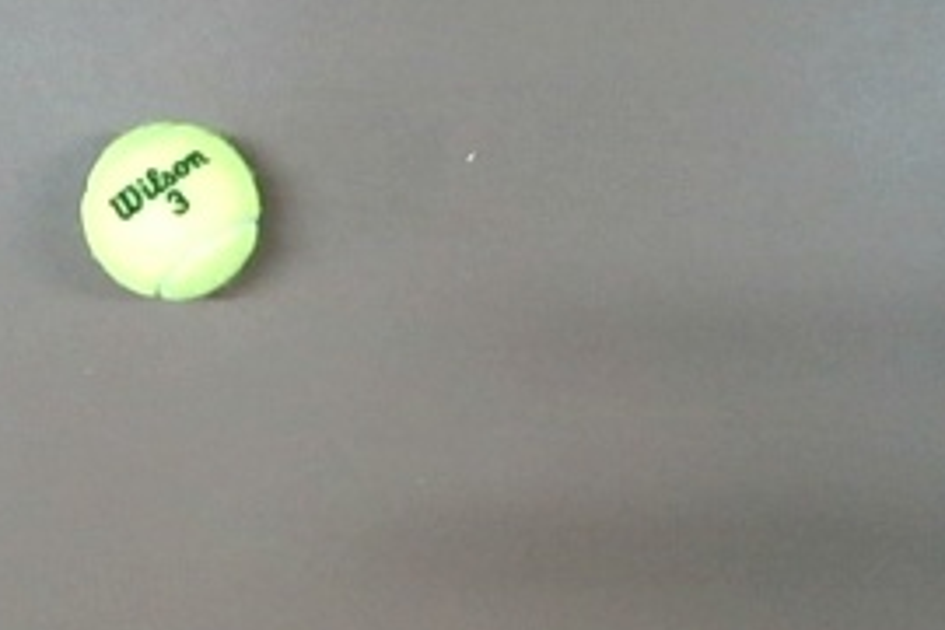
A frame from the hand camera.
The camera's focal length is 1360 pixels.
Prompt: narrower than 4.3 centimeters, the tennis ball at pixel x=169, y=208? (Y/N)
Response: N

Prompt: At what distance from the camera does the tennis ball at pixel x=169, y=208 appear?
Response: 19.7 inches

